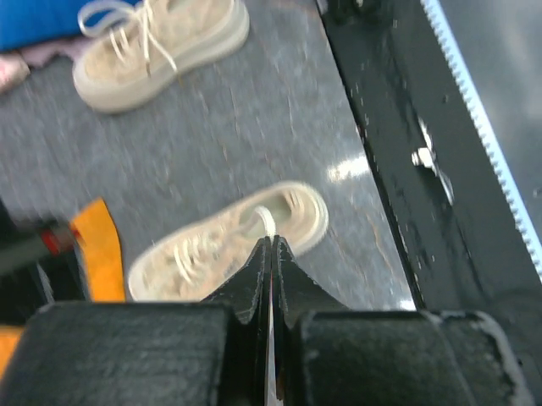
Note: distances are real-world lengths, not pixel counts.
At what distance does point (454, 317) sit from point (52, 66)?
2.114 feet

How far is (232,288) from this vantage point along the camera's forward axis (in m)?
0.089

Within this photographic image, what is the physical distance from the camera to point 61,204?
478 millimetres

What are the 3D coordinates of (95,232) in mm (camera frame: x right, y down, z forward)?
(-247, 38, 451)

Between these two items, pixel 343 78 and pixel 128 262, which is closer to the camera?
pixel 343 78

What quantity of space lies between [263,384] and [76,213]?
491 mm

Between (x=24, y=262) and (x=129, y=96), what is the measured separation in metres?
0.320

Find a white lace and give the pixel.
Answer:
(268, 222)

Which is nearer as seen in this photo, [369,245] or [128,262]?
[369,245]

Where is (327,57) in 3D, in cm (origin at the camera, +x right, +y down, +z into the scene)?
(6.4, -18.5, 41.4)

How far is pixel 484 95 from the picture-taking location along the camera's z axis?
1.193 ft

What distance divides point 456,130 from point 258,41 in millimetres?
270

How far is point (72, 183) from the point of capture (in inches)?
18.82

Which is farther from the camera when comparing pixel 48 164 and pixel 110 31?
pixel 48 164

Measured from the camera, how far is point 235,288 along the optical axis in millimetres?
89

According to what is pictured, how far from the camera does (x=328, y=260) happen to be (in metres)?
0.385

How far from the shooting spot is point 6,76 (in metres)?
0.495

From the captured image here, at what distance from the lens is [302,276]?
100mm
